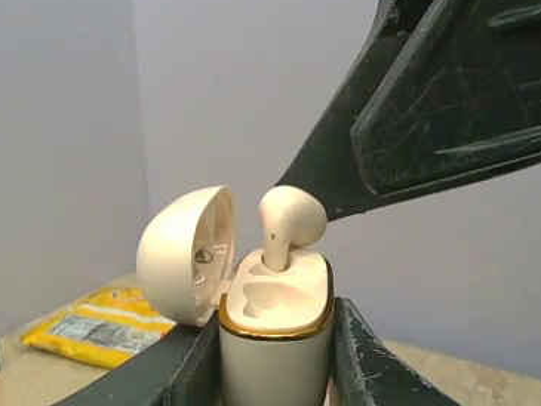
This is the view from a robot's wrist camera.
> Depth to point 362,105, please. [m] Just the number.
0.165
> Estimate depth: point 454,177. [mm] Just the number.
96
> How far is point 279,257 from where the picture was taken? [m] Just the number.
0.132
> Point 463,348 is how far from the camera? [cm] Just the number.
73.9
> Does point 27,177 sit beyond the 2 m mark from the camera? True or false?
False
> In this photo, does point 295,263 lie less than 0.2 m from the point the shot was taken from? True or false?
True
